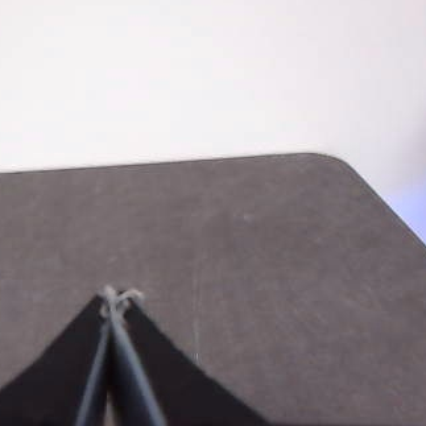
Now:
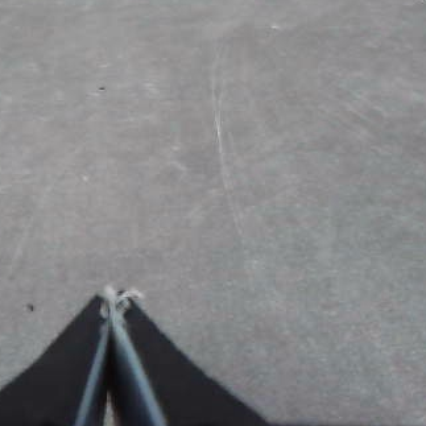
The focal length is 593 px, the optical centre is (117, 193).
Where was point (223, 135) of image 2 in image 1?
[202, 339]
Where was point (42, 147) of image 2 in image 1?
hidden
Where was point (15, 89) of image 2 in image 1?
[42, 285]
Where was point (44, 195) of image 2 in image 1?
hidden
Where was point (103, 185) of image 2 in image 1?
hidden
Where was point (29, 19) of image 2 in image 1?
[51, 202]
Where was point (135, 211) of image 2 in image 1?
hidden
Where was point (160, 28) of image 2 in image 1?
[156, 214]
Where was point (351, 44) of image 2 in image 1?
[307, 237]
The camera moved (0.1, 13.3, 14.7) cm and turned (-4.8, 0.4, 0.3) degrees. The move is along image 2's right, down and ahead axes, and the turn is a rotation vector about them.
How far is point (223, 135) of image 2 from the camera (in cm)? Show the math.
Same point in image 1: (202, 339)
Lens distortion: small
With the camera's turn undone = (202, 339) rotated by (4.8, -0.4, -0.3) degrees = (197, 287)
Disparity in y = 287 - 135 = 152 px
Pixels from centre = 287 - 193 = 94 px
Depth = (focal length * move down - pixels from centre * move ahead) / disparity = (593 * 13.3 - 94 * 14.7) / 152 = (7886.9 - 1381.8) / 152 = 6505.1 / 152 = 42.8 cm
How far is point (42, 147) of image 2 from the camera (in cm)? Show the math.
Same point in image 1: hidden, so can't triangulate
Depth by eye ~ 41.5 cm
